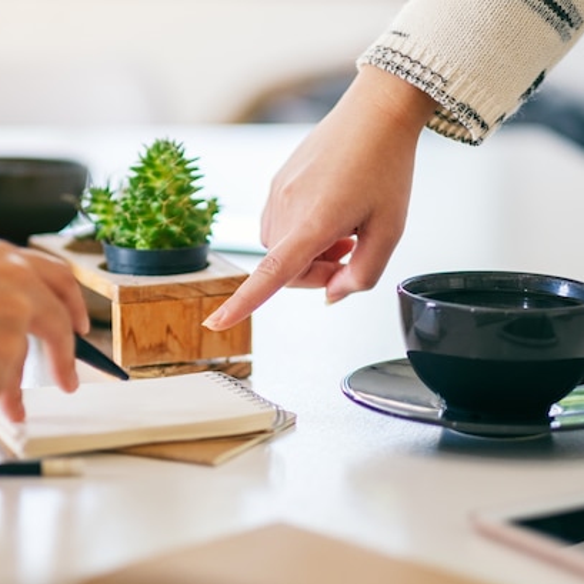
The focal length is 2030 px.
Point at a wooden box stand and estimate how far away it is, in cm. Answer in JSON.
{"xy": [159, 314], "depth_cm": 117.3}
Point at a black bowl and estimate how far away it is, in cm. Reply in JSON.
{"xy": [19, 194], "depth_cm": 150.6}
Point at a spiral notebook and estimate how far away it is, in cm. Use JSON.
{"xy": [134, 416], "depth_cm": 105.0}
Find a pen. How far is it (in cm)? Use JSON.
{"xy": [79, 341], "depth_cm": 114.5}
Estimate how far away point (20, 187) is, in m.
1.506
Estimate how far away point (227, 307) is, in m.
1.151
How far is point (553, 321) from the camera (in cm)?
101.9
